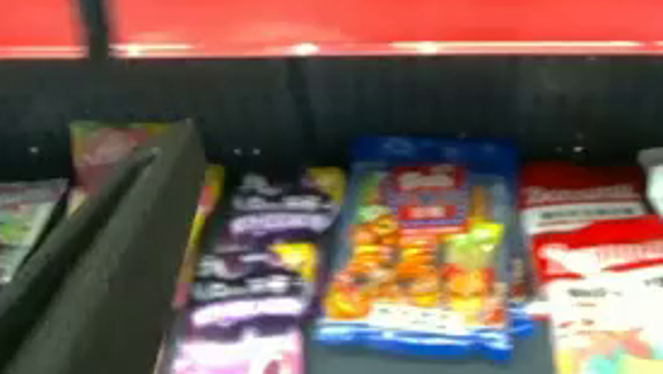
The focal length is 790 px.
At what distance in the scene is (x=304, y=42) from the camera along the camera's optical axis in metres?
0.345

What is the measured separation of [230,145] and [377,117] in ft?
0.523

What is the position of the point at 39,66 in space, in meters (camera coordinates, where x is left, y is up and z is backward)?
(0.271, 0.113, -0.799)

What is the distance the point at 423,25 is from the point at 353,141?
0.462 meters

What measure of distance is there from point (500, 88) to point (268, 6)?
17.15 inches

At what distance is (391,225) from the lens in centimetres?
70.5

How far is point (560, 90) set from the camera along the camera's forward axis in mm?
729

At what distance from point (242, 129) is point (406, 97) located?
0.172 m

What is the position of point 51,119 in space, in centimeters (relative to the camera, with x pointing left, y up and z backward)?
(27.4, 6.6, -84.1)

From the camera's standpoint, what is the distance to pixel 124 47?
360mm

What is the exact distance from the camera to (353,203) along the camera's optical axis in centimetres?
72.9

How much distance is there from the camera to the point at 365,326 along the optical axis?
25.34 inches

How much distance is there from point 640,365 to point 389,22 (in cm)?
40.9

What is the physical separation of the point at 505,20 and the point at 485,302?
0.362 meters

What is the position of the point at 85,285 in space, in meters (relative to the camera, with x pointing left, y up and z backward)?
(0.028, -0.012, -0.097)

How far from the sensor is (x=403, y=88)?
0.750m

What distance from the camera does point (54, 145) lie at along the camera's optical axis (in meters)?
0.867

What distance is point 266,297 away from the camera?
69.4cm
